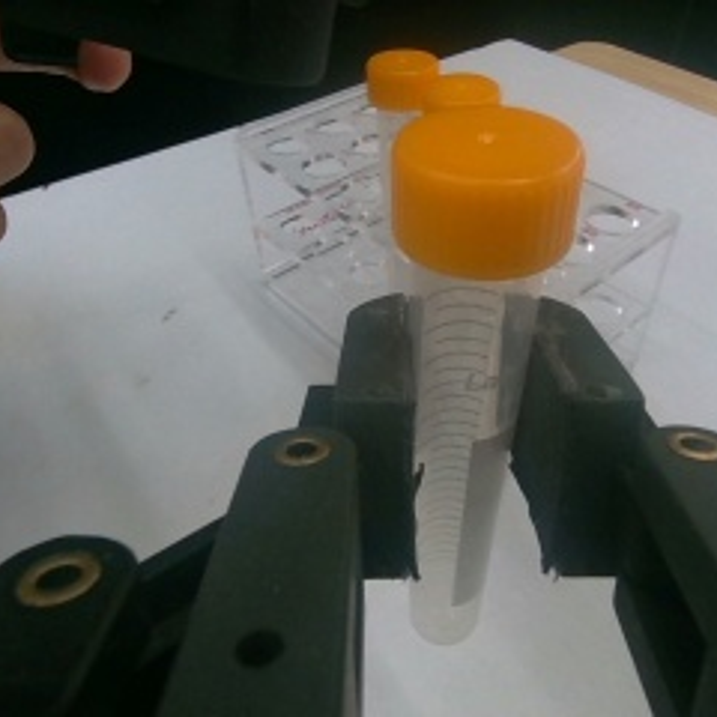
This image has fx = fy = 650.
From this photo, how wide is the orange cap at (404,70)? Use centimeters. Answer: 1.9 cm.
From the camera, how far is the orange cap at (404,70)? Use centimeters. Answer: 18.0 cm.
Give me the depth of the orange-capped tube at (461,291). Use centimeters. Answer: 7.0 cm.
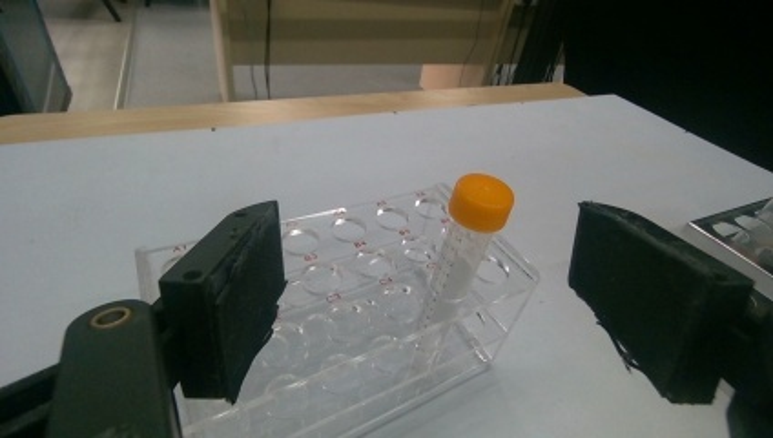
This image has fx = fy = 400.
From the camera, how far is the orange cap? Use centimeters. Answer: 13.1 cm.
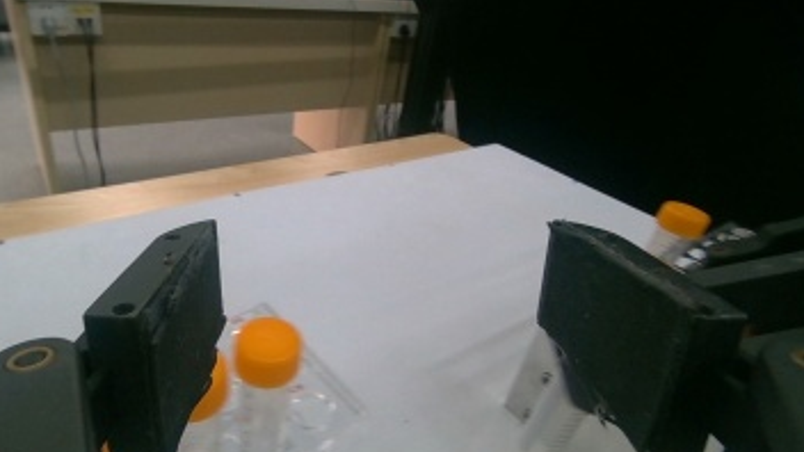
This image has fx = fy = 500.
From the camera, how far is the orange cap at (268,336)? Use centimeters. Answer: 15.2 cm.
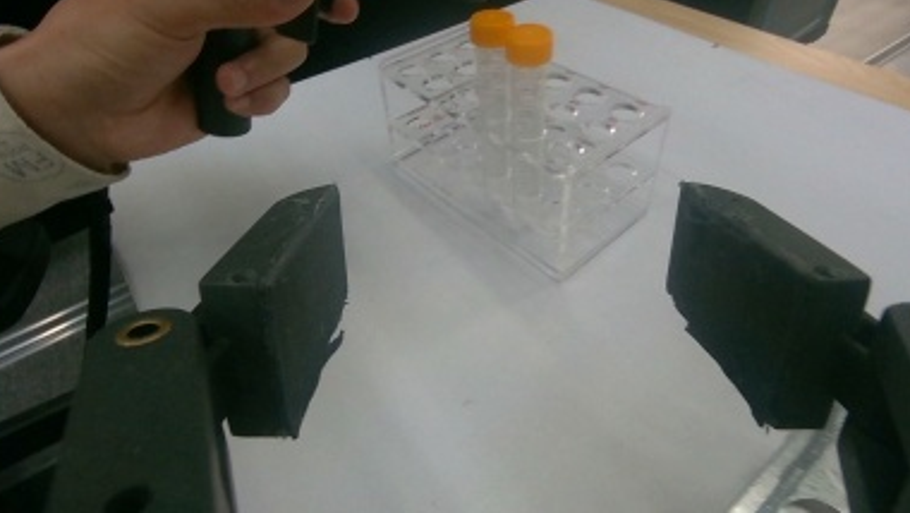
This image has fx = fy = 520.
From the camera, how far is the orange cap at (530,39)? Use centimeters. Answer: 22.1 cm.
